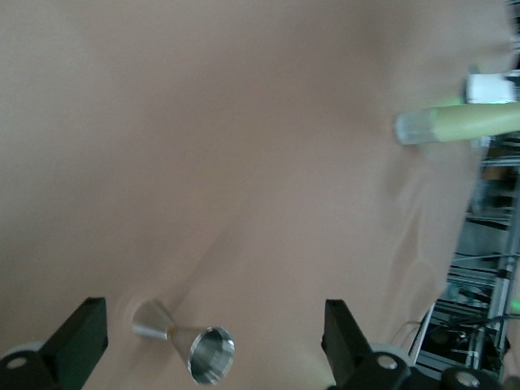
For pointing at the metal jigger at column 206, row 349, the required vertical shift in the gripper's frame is down.
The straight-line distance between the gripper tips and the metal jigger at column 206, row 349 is 0.206 m.
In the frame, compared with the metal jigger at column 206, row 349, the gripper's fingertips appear higher.
